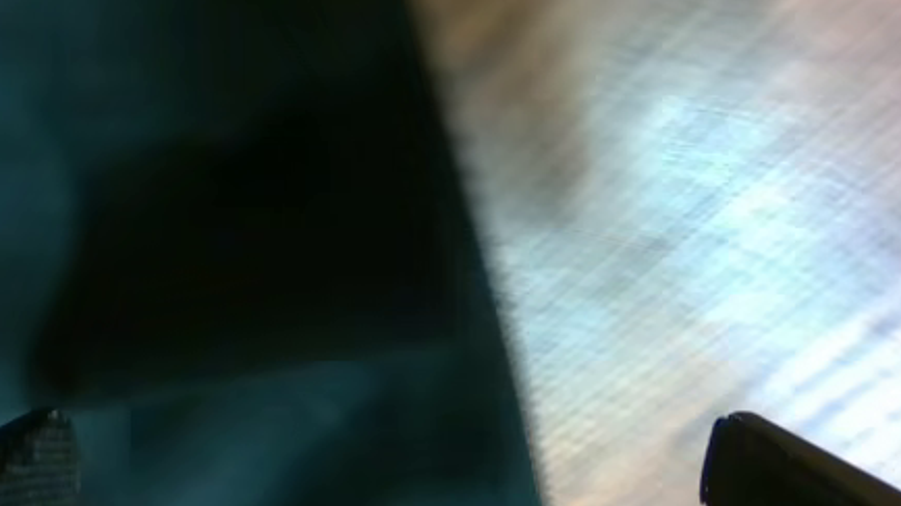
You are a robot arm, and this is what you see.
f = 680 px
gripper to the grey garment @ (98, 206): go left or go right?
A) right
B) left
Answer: B
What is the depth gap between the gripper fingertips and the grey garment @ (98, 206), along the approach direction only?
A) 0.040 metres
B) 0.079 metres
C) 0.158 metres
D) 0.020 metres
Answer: A
